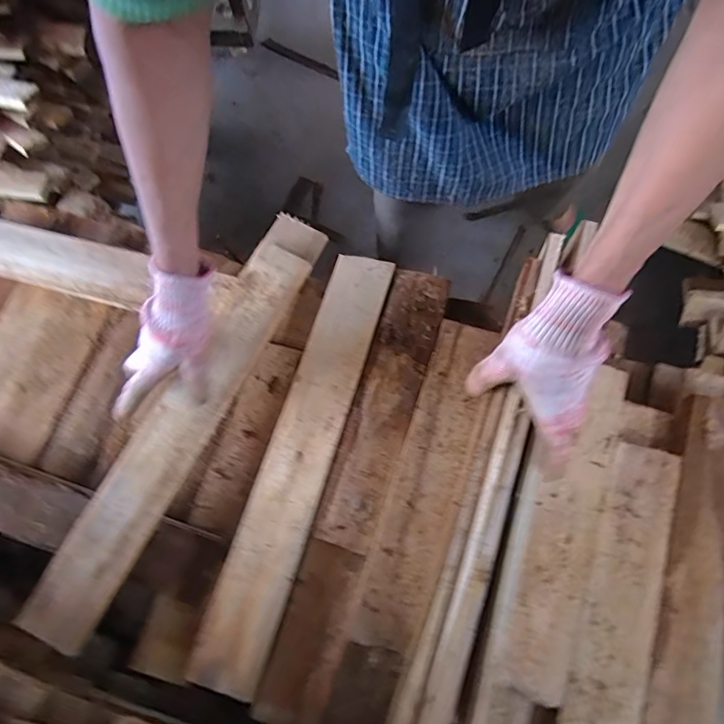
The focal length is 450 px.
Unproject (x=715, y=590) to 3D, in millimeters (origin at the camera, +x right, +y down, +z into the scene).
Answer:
(352, 228, 452)

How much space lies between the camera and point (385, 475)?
50.1 centimetres

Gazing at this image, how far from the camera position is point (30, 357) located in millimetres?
609

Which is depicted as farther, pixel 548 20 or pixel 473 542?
pixel 548 20

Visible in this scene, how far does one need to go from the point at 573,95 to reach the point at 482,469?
0.487 metres

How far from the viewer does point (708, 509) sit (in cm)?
47.1

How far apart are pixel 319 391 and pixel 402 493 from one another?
14.8cm

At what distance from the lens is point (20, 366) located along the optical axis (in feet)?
1.994

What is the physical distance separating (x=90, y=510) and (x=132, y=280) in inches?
11.56

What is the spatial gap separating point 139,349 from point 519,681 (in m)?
0.521

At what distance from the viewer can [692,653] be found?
43.8cm

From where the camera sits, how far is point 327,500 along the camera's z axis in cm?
49.7

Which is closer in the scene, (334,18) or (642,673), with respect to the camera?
(642,673)

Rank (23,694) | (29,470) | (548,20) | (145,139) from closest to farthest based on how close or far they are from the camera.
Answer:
(145,139), (23,694), (548,20), (29,470)

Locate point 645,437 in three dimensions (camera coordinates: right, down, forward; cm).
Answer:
(31.9, 8.5, 51.0)

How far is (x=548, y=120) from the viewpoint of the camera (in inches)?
24.23

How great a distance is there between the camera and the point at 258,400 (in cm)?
59.6

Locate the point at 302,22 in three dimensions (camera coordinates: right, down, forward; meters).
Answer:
(-0.194, -1.099, 1.468)

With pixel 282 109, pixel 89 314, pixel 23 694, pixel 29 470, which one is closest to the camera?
pixel 23 694

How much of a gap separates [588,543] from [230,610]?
378 mm

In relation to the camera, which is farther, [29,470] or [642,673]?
[29,470]

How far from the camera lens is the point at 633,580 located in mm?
455

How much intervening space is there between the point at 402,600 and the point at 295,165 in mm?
1202
